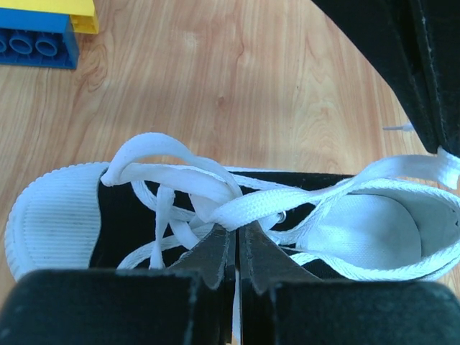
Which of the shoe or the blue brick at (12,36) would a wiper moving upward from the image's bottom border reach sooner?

the shoe

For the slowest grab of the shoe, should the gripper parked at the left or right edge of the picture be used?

left

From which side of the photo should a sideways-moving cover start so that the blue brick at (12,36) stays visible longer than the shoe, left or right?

right

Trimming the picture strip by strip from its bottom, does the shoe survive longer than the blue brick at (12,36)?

no

